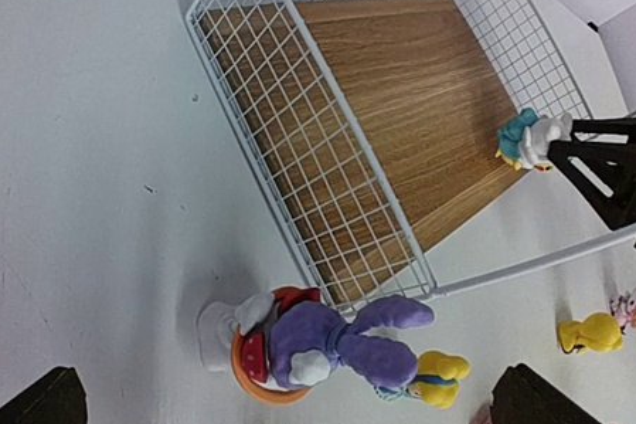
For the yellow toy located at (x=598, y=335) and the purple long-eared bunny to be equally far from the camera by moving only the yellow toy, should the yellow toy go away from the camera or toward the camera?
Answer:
toward the camera
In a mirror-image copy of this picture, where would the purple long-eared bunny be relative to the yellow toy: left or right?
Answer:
right
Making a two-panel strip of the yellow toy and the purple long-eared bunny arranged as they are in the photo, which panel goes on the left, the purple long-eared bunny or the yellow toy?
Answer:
the purple long-eared bunny
